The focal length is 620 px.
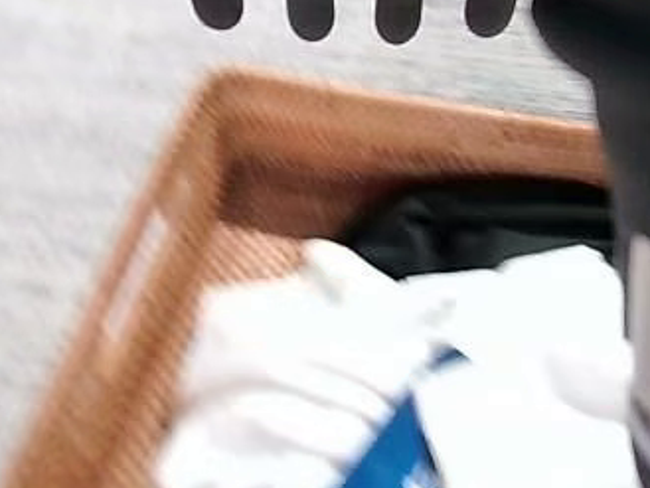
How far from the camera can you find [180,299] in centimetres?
41.6

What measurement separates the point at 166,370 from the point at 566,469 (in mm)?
242

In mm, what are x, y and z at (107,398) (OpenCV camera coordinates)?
(-117, 84, 351)

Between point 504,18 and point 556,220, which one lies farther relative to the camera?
point 556,220

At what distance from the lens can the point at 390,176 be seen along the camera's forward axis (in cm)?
41.9

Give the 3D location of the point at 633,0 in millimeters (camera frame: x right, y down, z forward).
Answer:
(33, -26, 64)

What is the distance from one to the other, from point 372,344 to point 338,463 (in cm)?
6.4

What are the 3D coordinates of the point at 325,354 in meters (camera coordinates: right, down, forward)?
(0.001, 0.060, 0.341)

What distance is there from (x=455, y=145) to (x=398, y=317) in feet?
0.381

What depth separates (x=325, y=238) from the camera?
1.551ft

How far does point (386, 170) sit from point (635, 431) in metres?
0.306

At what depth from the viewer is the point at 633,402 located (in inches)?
4.73

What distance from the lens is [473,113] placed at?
0.358 metres

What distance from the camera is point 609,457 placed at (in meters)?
0.263

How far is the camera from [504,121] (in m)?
0.356

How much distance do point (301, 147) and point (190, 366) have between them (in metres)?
0.160

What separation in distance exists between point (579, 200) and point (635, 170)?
1.031 feet

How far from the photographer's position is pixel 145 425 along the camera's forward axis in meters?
0.380

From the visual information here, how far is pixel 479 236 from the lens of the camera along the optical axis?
409 millimetres

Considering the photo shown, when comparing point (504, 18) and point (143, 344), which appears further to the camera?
point (143, 344)
